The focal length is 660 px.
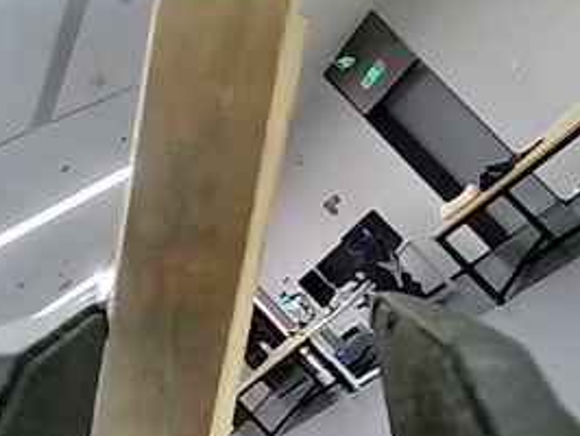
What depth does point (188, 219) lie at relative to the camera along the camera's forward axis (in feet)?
0.343

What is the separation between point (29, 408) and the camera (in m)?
0.069

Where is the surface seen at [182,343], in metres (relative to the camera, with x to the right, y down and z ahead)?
(-0.017, 0.020, 0.104)

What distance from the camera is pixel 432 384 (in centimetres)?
7.6

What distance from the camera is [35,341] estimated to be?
79 mm

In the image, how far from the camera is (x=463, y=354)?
0.073 metres

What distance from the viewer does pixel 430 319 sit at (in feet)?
0.286

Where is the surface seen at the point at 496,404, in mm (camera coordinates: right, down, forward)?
(20, 19, 66)

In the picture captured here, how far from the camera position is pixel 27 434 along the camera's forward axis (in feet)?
0.226

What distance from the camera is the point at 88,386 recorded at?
92 mm

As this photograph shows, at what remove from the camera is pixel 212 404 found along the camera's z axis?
102 millimetres

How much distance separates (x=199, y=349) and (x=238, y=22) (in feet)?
0.172

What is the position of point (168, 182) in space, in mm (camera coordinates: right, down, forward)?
(-20, -6, 107)
